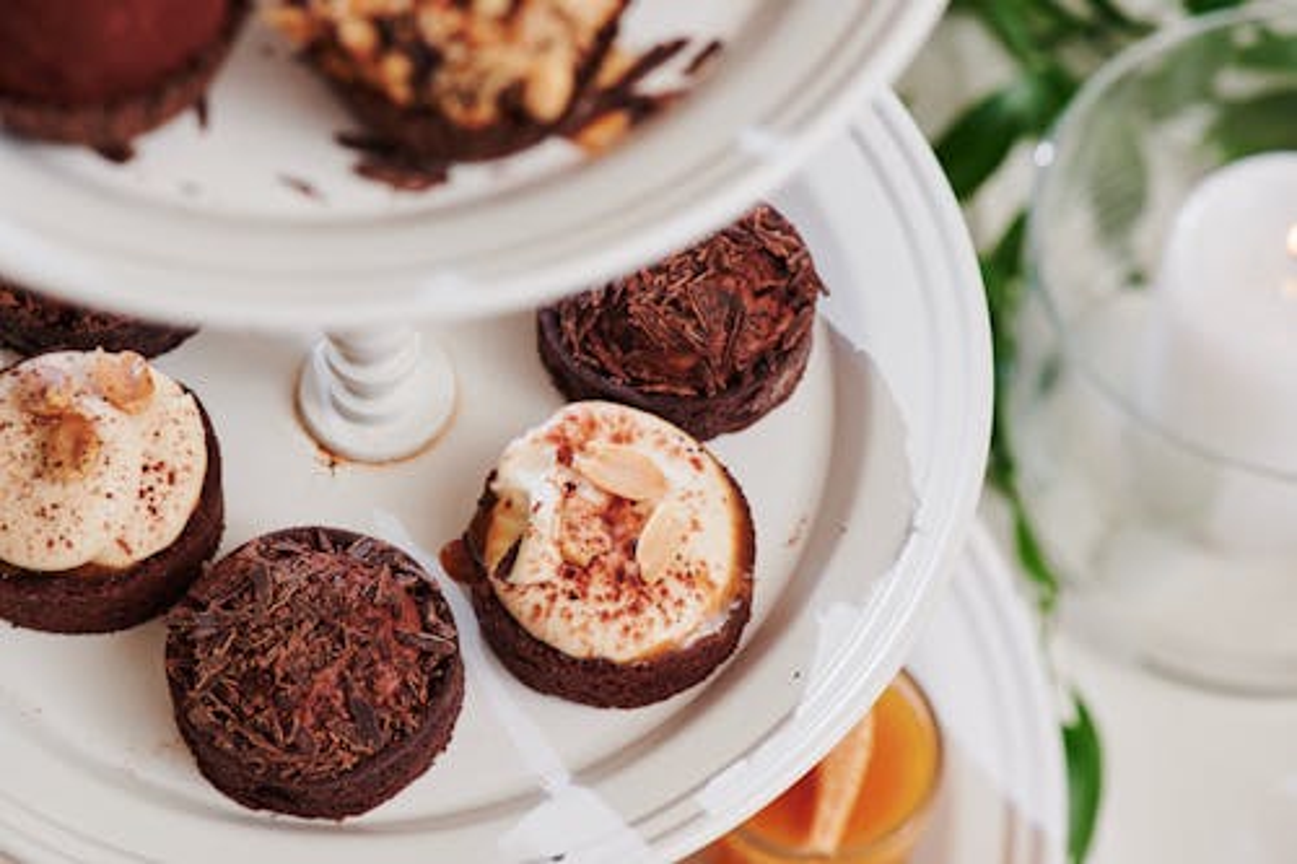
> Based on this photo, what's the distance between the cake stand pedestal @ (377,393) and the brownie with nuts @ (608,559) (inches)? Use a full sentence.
The brownie with nuts @ (608,559) lies at a distance from the cake stand pedestal @ (377,393) of about 2.7 inches.
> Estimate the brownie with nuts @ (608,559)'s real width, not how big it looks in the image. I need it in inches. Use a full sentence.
In reality, the brownie with nuts @ (608,559) is 2.6 inches wide.
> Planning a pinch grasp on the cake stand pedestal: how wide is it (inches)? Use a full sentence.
The true width of the cake stand pedestal is 1.4 inches.
